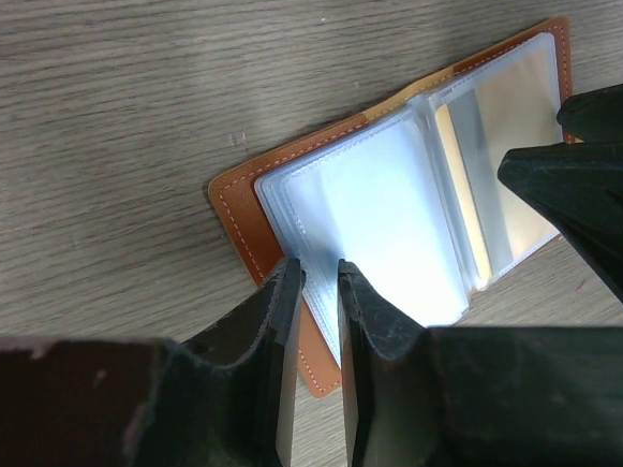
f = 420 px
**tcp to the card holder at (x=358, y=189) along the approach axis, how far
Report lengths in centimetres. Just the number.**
2.1

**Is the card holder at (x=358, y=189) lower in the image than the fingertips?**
No

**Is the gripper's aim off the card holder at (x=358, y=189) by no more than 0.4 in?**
No

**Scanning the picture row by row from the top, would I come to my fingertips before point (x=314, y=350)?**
Yes

